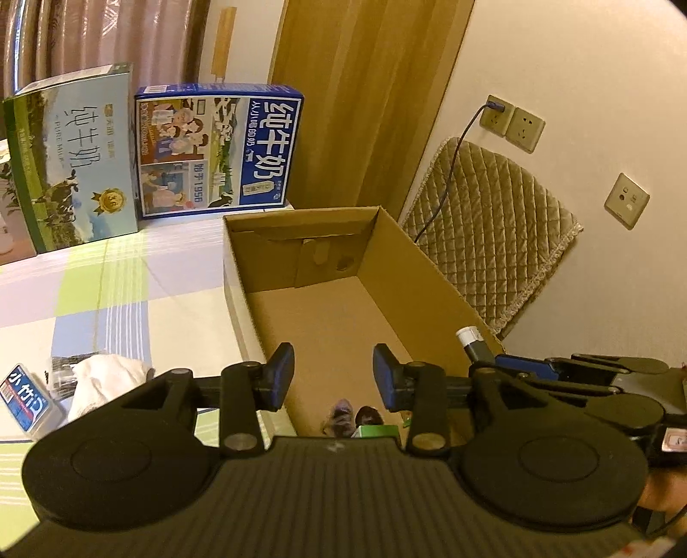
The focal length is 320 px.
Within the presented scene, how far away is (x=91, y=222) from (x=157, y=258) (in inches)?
5.44

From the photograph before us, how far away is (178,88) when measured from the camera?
40.5cm

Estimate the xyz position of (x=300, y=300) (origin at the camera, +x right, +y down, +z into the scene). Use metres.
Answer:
(-0.049, 0.038, 0.451)

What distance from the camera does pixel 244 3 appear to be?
58.0 cm

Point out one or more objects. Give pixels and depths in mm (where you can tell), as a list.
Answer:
- small blue packet (24, 401)
- checked tablecloth (86, 301): 347 mm
- quilted cushion (494, 223): 683 mm
- white crumpled cloth (105, 382): 238 mm

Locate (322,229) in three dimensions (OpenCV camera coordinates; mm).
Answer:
(-16, -56, 410)

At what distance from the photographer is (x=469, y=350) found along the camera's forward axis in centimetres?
22.3

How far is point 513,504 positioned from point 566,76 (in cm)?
80.5

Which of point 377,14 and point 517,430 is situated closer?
point 517,430

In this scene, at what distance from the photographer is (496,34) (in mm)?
571

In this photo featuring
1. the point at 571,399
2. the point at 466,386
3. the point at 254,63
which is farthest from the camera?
the point at 254,63

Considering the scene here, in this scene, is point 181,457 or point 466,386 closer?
point 181,457

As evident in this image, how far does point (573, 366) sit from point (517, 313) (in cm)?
62.2

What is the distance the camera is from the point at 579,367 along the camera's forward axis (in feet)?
0.567

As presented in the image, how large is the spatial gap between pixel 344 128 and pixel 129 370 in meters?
0.649

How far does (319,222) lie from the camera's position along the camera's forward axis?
39.9 cm

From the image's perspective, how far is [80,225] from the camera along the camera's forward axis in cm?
39.4

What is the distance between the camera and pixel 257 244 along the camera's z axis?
38.3 cm
